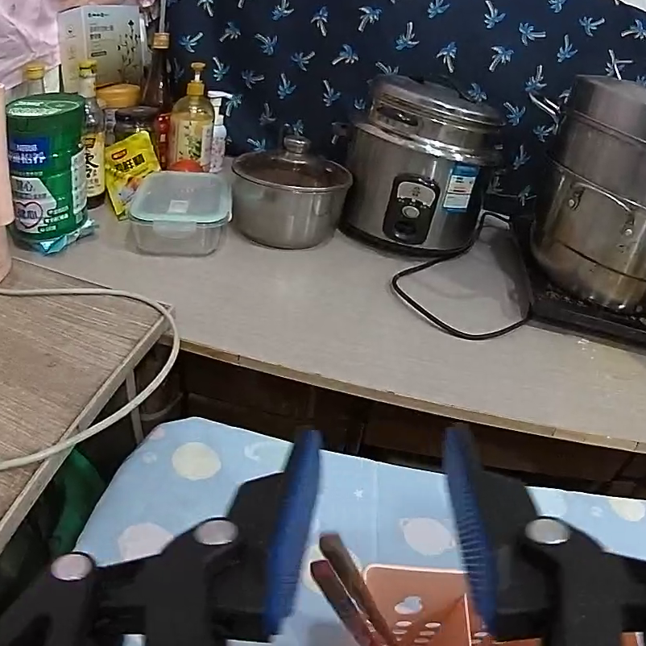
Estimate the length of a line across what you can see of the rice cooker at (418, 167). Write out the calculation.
Real size ≈ 23.0 cm
Opposite edges: (349, 144), (485, 191)
Size in the image = √((485 - 349)² + (191 - 144)²) = 144 px
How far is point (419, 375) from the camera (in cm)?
55.6
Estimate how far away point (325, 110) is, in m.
0.981
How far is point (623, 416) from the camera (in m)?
0.568
